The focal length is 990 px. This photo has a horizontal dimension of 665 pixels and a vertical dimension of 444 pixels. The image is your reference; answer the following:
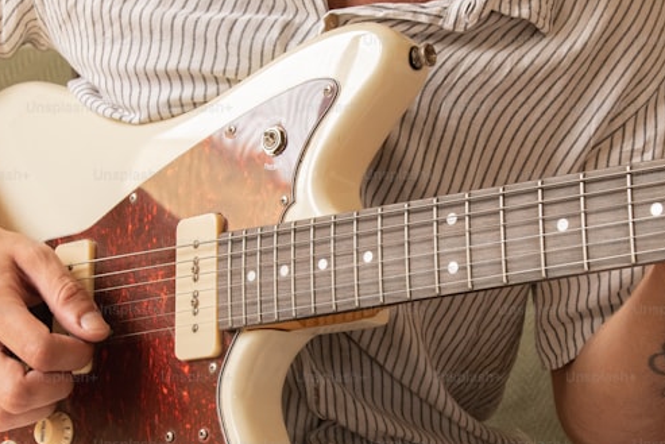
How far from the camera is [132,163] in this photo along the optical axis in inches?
32.5

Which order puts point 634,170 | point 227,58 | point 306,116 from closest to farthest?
point 634,170, point 306,116, point 227,58

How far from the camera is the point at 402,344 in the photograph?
0.82 m

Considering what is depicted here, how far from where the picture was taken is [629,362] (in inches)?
31.1

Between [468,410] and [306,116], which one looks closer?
[306,116]

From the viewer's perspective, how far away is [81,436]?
2.55 ft

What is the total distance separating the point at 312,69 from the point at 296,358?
24cm

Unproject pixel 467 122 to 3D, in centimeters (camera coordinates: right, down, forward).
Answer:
(11, -8, 84)

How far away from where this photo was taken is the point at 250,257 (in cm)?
71

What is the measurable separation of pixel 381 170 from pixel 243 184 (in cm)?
14

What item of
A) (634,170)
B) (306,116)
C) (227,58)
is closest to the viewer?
(634,170)

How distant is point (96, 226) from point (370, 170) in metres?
0.23

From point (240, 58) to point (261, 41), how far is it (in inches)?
0.9

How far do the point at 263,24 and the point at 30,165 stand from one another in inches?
9.9

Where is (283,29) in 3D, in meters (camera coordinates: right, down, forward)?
(-0.04, -0.16, 0.84)

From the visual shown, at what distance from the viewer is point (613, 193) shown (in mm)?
559

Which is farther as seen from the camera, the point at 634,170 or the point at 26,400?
the point at 26,400

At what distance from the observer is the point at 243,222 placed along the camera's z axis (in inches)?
29.0

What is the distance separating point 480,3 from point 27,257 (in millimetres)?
421

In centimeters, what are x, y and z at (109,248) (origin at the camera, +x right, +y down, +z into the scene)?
(-18, 2, 82)

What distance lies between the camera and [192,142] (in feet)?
2.59

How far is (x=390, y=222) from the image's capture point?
0.65 m

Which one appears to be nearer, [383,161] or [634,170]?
[634,170]
